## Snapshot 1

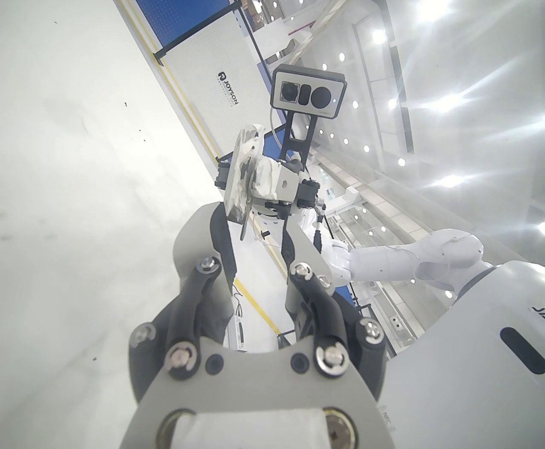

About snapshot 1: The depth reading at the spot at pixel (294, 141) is 0.24 metres.
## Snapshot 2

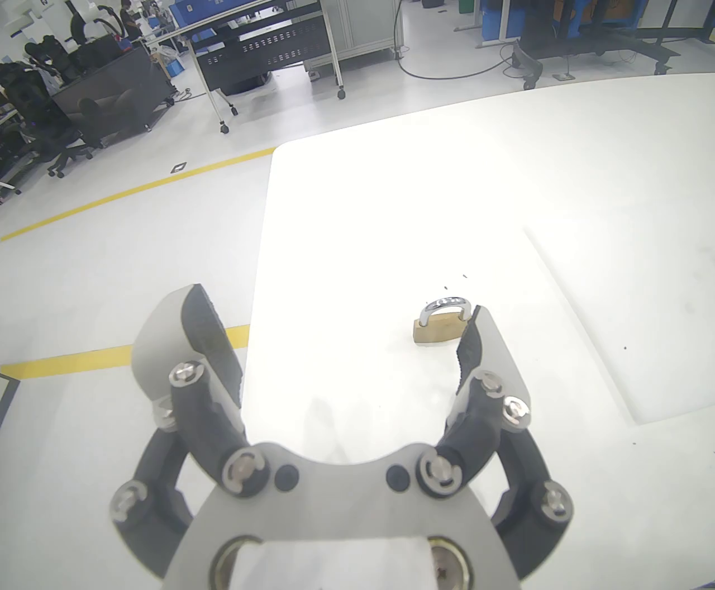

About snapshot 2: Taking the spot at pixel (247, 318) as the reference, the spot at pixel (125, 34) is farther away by 1.57 metres.
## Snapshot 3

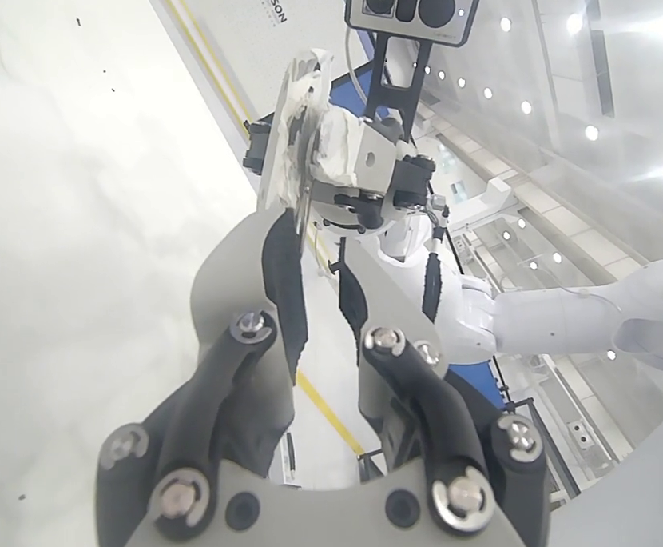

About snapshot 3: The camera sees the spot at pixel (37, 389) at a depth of 0.19 metres.
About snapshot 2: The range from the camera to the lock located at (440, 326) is 0.21 metres.
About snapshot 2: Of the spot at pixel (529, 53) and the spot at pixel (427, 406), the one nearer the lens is the spot at pixel (427, 406).
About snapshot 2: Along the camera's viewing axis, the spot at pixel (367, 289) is 0.27 metres out.
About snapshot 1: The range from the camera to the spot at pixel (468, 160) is 3.54 metres.
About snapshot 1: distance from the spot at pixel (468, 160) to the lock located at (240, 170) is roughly 5.26 metres
